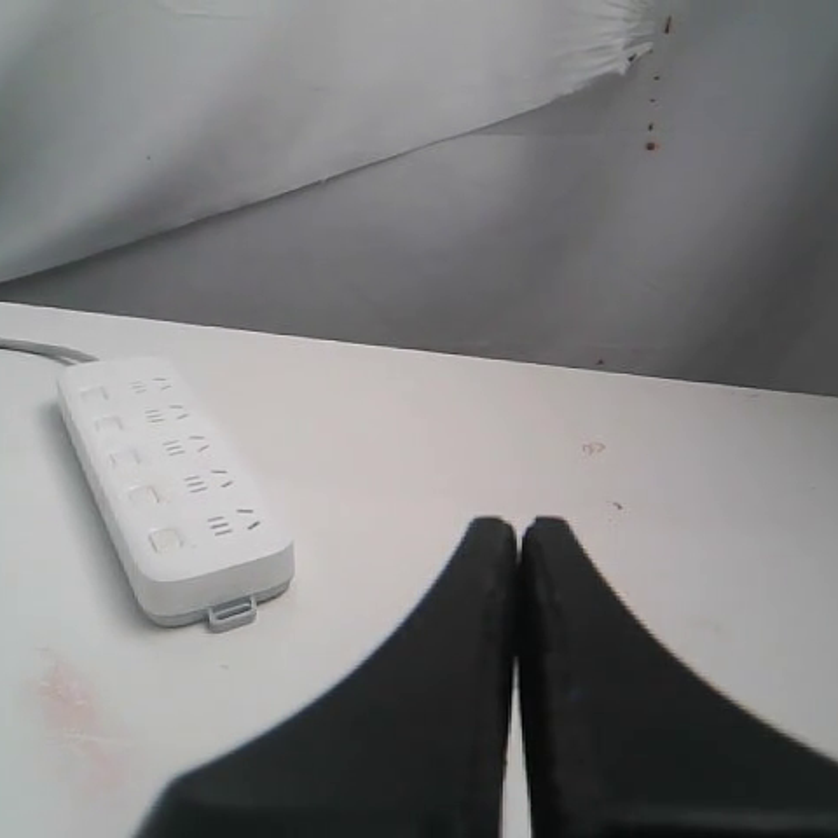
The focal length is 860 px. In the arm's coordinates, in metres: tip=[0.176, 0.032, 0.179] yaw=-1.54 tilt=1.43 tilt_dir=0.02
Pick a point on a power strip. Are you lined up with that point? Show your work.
Power strip: at (168, 480)
Where the gripper would land if lowered vertically: below the picture
Offset right in the picture ~ -0.159 m
Offset up in the picture ~ 0.288 m
Picture right, in the arm's axes = (cos(yaw), sin(yaw)) = (cos(-1.54), sin(-1.54)) = (0.031, -1.000)
Picture up, in the arm's axes = (-sin(yaw), cos(yaw)) = (1.000, 0.031)
Move = offset right * picture right + offset up * picture up = -0.159 * (0.031, -1.000) + 0.288 * (1.000, 0.031) = (0.283, 0.168) m
Target = tip + move = (0.176, 0.032) + (0.283, 0.168) = (0.459, 0.200) m
Distance to move = sqrt(0.283**2 + 0.168**2) = 0.329 m
Lined up (within 0.02 m)? 0.329 >= 0.02, so no
